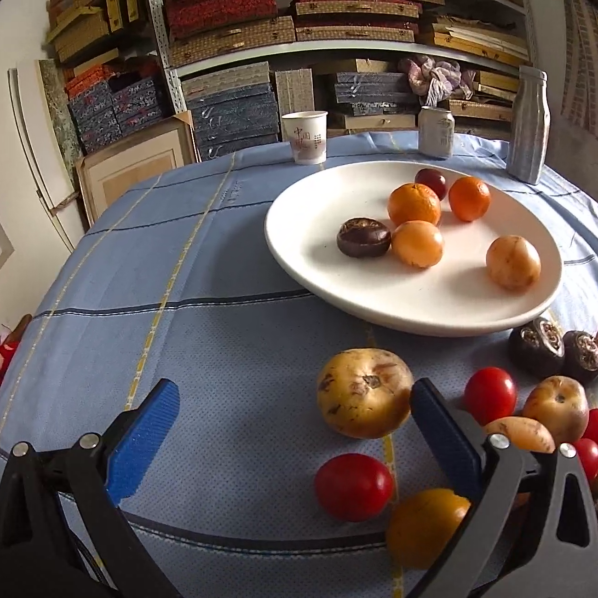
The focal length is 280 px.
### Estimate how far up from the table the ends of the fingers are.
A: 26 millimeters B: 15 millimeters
A

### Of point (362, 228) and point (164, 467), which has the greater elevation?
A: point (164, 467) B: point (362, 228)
B

